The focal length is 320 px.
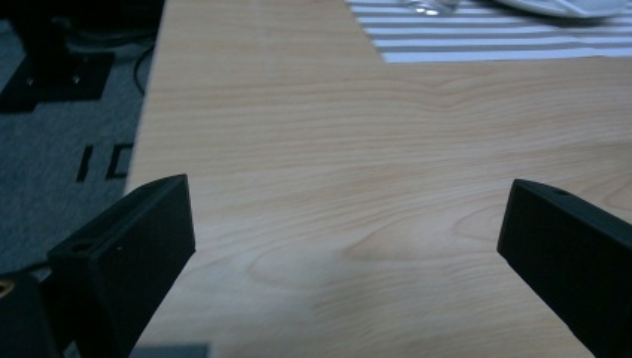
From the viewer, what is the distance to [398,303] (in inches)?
5.29

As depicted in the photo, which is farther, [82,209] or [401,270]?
[82,209]

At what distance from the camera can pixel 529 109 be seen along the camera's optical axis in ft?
0.769

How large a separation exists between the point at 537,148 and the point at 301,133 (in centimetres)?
15.2

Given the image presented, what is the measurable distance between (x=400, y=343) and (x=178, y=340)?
84 mm

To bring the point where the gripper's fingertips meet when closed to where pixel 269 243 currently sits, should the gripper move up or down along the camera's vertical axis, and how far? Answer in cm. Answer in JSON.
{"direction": "down", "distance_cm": 2.3}

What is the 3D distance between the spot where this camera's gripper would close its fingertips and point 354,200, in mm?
56

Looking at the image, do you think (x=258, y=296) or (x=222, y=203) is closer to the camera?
(x=258, y=296)

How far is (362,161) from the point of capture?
0.186 metres

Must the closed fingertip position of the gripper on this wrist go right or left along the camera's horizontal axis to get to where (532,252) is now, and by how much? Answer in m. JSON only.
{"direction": "right", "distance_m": 0.046}

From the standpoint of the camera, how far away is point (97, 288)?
5.7 centimetres

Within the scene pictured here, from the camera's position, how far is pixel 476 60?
27.6 cm

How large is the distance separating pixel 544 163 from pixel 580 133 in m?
0.052

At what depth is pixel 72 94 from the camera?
0.993 meters

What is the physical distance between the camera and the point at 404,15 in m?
0.321

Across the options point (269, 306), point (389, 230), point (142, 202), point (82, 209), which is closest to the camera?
point (142, 202)

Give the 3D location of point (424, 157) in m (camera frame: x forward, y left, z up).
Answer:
(0.192, -0.065, 0.013)

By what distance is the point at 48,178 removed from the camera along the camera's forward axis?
79.4 centimetres

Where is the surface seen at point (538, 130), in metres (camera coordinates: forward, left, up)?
(0.220, -0.154, 0.033)

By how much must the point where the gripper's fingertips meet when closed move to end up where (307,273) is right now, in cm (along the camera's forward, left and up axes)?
(2.7, 1.4, -3.5)

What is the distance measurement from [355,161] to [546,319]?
113mm

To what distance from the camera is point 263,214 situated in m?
0.157

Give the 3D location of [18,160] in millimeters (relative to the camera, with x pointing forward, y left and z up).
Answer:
(820, 758, 46)

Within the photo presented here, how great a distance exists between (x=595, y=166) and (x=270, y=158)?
20.2cm

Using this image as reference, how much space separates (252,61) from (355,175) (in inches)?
5.06

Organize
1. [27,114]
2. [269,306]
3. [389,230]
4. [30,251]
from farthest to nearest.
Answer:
1. [27,114]
2. [30,251]
3. [389,230]
4. [269,306]

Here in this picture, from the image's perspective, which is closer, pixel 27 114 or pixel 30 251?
pixel 30 251
